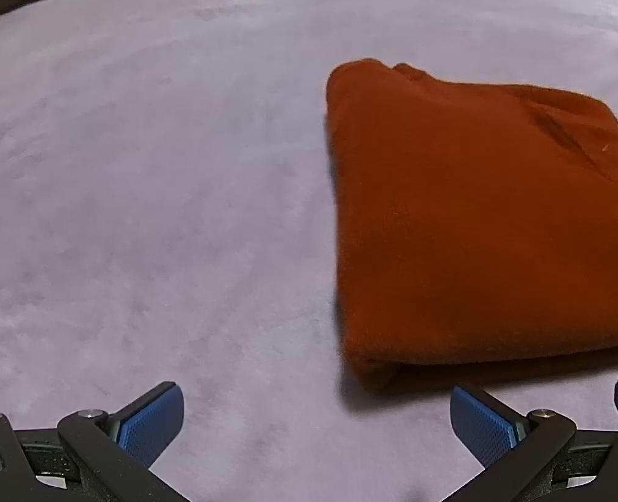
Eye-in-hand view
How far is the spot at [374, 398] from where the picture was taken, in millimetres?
221 mm.
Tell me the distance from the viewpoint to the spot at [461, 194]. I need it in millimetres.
236 mm.
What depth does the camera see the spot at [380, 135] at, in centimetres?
26.7 cm.
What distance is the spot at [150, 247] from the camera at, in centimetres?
29.7 cm.
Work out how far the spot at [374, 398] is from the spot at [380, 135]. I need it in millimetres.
153 mm.
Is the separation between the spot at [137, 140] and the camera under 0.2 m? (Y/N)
N.
